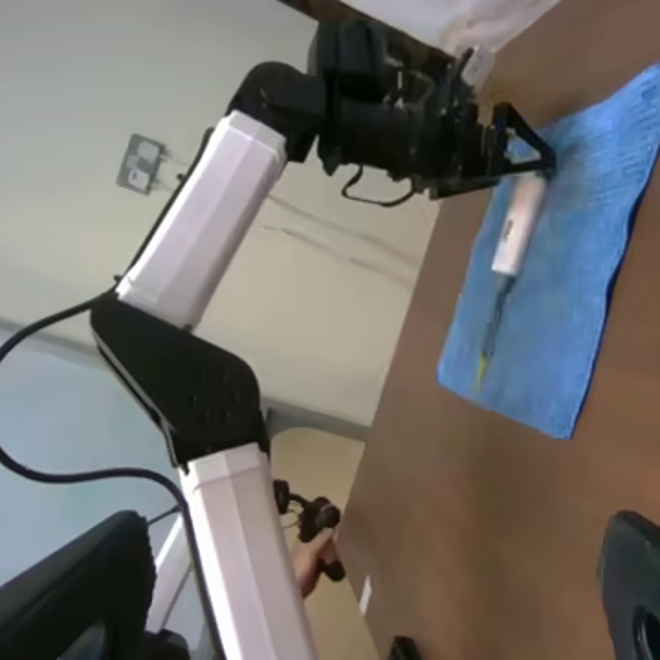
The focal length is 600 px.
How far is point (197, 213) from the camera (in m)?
0.458
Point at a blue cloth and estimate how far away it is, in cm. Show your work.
Location: (607, 138)
Opposite edges: (502, 414), (593, 106)
Size in pixels = sqrt((593 - 502)^2 + (414 - 106)^2) = 321 px
Physical size: about 30.3 cm
Distance = focal length * physical size / size in pixels = 600 * 30.3 / 321 = 56.6 cm
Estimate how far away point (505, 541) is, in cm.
50.0
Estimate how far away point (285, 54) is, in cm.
167.7
